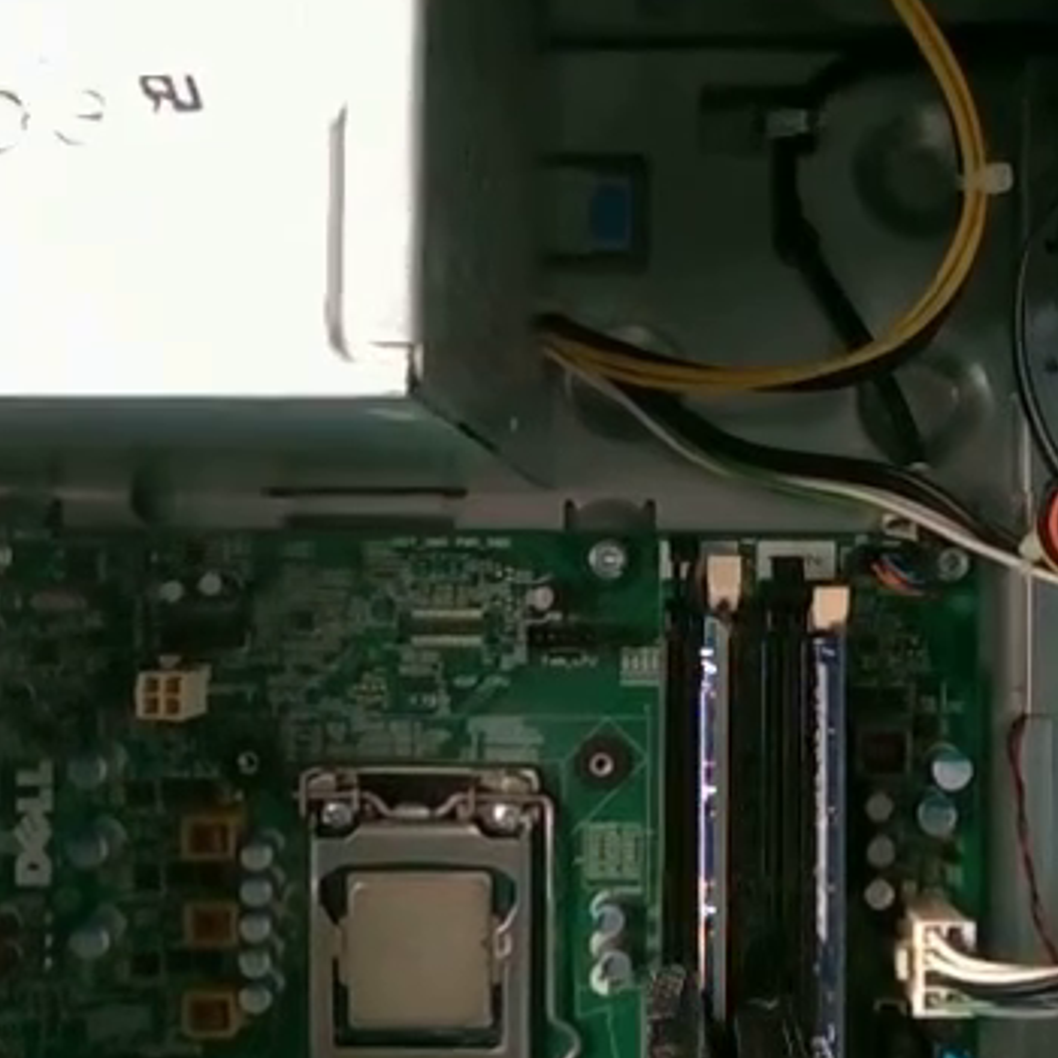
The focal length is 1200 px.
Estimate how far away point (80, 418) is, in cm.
13.1
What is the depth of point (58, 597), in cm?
25.3
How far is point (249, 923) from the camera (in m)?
0.24
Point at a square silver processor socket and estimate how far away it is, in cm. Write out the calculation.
Pixel: (415, 965)
Opposite edges: (417, 872), (417, 1029)
Size in pixels = 1029 - 872 = 157 px
True size ~ 3.3 cm
Distance = focal length * true size / size in pixels = 1200 * 3.3 / 157 = 25.2 cm
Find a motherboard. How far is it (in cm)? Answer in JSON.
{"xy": [273, 838], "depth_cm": 25.2}
